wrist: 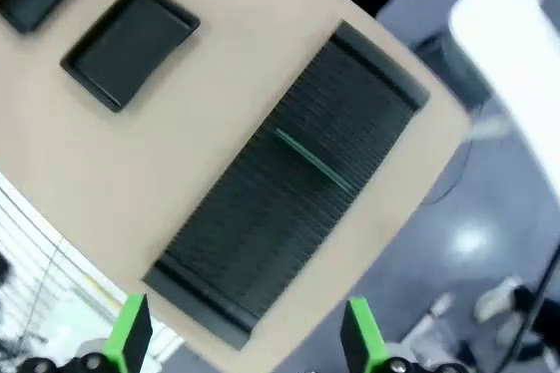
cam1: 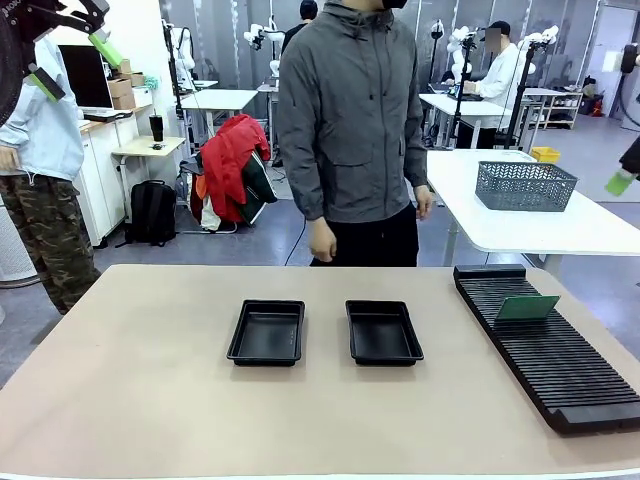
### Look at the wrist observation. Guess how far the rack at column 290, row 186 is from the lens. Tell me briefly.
The distance between the lens and the rack at column 290, row 186 is 50.7 cm.

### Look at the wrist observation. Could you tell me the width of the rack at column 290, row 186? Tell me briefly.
To fit around the rack at column 290, row 186, the fingers should spread 17.3 cm.

